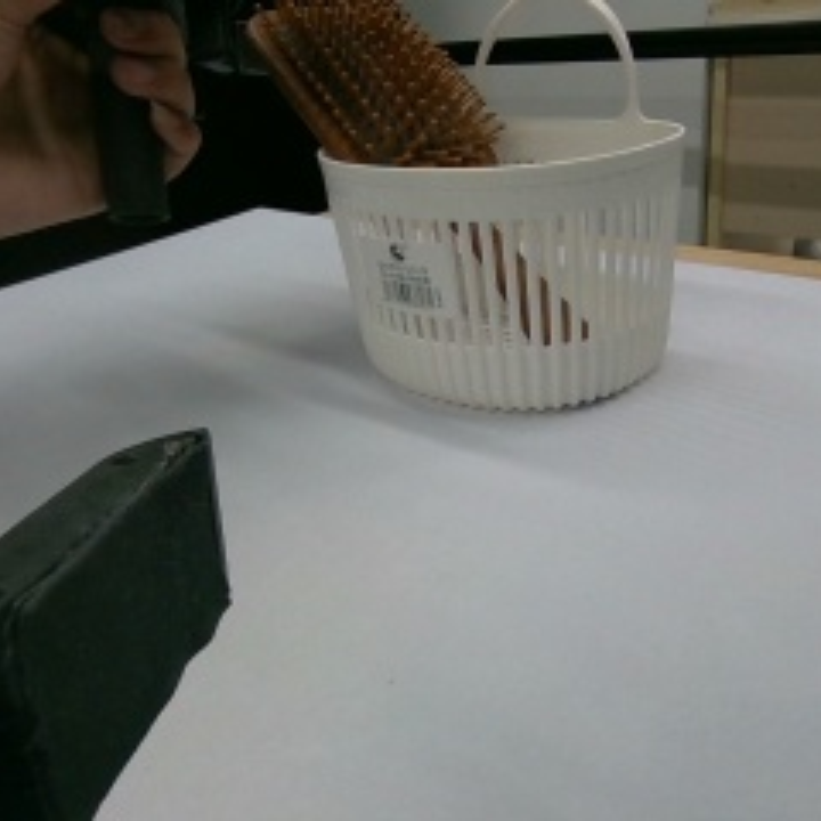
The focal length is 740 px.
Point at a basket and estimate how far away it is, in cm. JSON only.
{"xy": [528, 292], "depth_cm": 28.4}
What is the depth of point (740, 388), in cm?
31.8
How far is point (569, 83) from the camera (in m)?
1.51
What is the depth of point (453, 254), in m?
0.28
